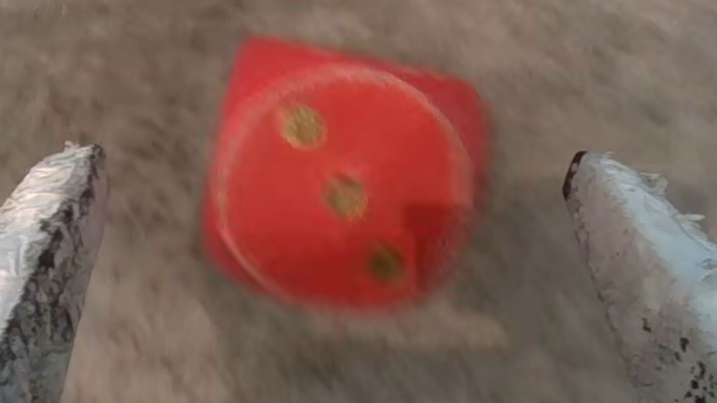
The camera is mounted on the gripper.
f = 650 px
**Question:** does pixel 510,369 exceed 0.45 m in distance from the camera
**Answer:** No.

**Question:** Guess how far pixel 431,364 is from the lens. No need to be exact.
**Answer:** Roughly 0.18 m.

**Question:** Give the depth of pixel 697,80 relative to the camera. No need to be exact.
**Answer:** Roughly 0.18 m.

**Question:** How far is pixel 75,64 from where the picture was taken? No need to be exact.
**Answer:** Roughly 0.16 m.

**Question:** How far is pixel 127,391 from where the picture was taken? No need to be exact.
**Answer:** Roughly 0.18 m.

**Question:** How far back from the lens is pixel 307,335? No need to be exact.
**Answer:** Roughly 0.18 m.

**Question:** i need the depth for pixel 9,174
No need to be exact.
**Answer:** Roughly 0.17 m.

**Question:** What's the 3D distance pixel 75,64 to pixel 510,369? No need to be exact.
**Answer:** Roughly 0.15 m.

